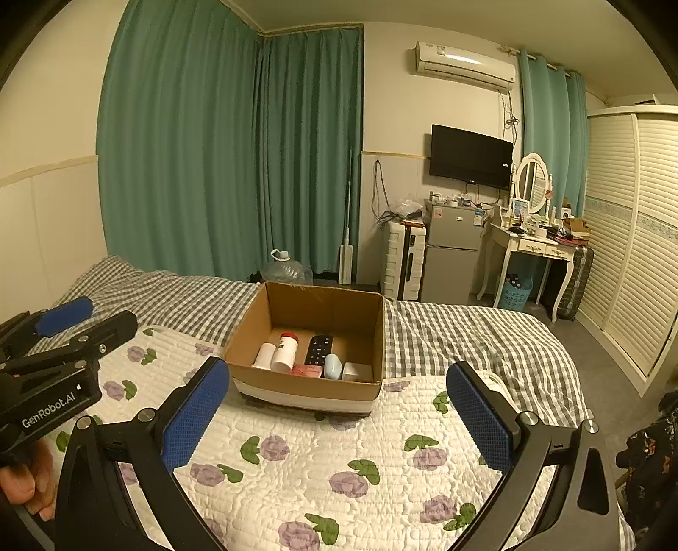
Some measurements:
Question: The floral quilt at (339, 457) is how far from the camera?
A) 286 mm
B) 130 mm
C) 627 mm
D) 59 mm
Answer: A)

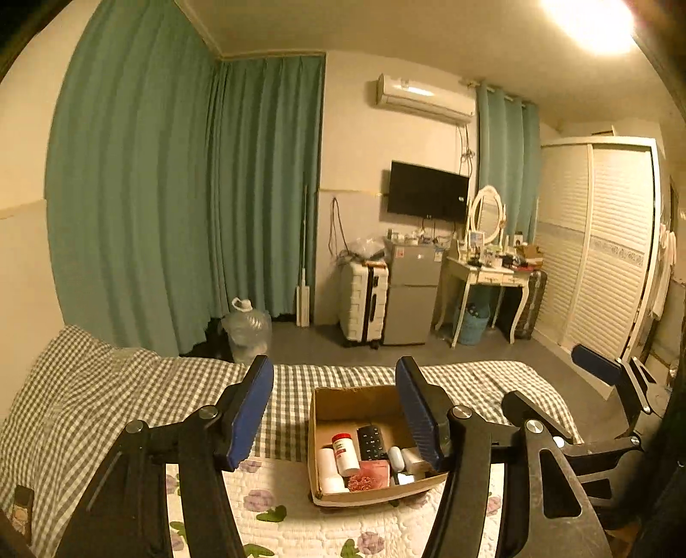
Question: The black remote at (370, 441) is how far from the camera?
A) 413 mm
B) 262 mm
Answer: A)

